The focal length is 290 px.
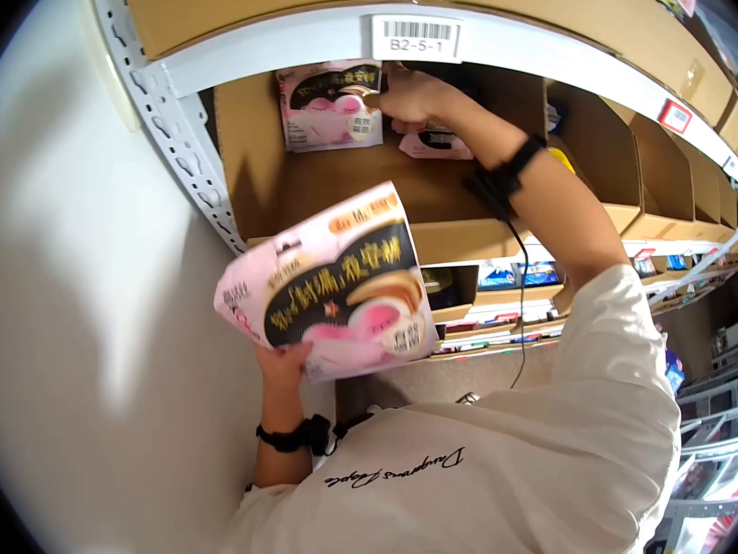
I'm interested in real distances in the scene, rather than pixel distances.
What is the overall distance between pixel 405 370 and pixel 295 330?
4.434ft

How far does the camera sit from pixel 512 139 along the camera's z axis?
227 mm

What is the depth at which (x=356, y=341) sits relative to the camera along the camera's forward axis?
290 millimetres

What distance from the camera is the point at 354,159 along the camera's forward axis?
0.559m

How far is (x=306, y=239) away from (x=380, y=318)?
104 mm

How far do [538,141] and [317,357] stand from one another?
33.3 centimetres

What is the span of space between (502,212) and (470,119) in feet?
0.419

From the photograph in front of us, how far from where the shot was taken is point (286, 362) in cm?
30.8

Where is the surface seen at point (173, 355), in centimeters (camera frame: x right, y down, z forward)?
(-28.3, 11.4, 32.9)

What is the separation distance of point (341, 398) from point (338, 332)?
139.5 centimetres

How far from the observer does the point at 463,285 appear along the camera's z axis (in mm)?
691

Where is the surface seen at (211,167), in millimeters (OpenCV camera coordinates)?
(-175, -120, 263)

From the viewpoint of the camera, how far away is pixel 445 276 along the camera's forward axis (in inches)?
30.22

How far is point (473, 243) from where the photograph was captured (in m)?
0.375

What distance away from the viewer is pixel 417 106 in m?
0.259

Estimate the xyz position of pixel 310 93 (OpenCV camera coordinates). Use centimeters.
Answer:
(-11.2, -34.0, 44.1)

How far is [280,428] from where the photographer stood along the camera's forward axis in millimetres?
351

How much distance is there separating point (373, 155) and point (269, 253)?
0.391m
